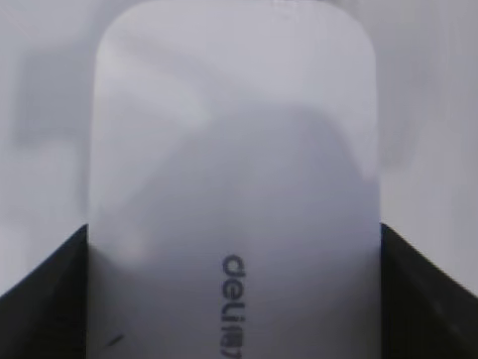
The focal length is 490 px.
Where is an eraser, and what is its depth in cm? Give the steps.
Pixel: (234, 128)
Opposite edges: (89, 204), (378, 204)
Span in pixels = 378 - 89 = 289 px
Real span ≈ 6.1 cm
Depth = focal length · real span / span in pixels = 490 · 6.1 / 289 = 10.3 cm
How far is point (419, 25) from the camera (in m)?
0.179
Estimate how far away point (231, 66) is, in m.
0.104
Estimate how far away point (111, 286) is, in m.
0.103
